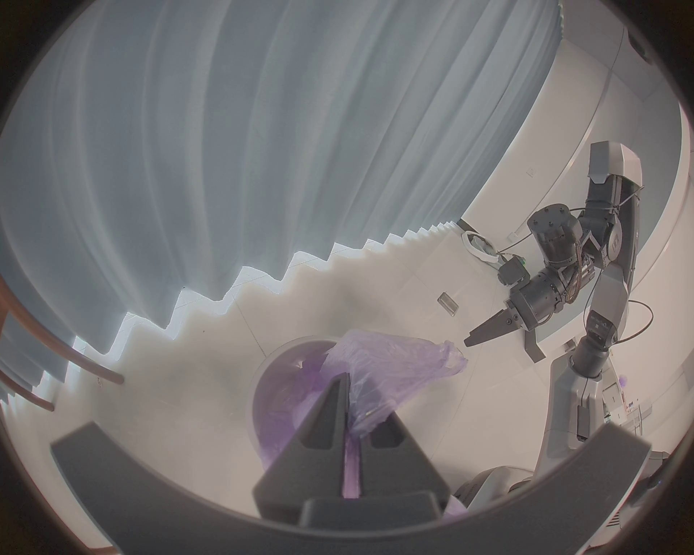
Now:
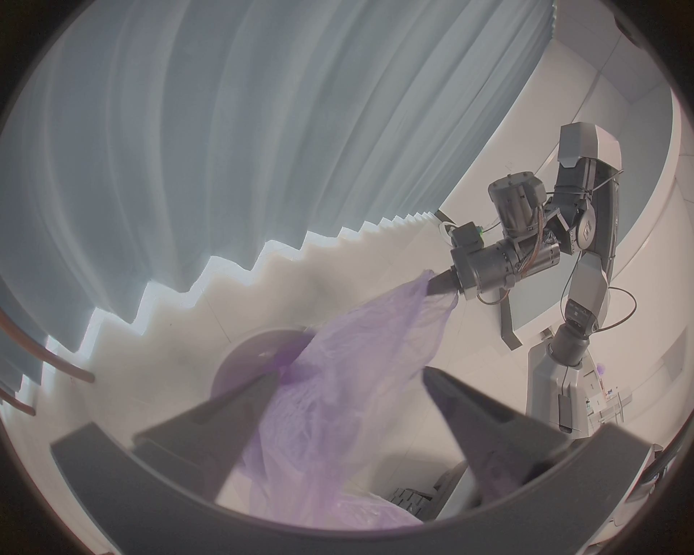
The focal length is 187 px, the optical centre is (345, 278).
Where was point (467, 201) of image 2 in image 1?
[488, 210]
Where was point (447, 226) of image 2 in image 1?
[470, 235]
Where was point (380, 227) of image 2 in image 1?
[405, 239]
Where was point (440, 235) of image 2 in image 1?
[463, 244]
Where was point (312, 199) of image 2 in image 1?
[341, 214]
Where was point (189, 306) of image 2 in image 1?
[221, 313]
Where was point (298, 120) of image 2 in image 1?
[327, 138]
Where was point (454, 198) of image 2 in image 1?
[476, 206]
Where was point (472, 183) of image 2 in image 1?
[493, 192]
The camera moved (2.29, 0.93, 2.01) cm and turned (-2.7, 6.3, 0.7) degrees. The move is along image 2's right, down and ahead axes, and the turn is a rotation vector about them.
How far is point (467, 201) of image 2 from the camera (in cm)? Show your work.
Match in image 1: (488, 210)
Lens distortion: too large to triangulate
Depth by eye ≈ 173.7 cm
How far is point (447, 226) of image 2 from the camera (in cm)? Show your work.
Match in image 1: (470, 235)
Lens distortion: too large to triangulate
Depth by eye ≈ 180.9 cm
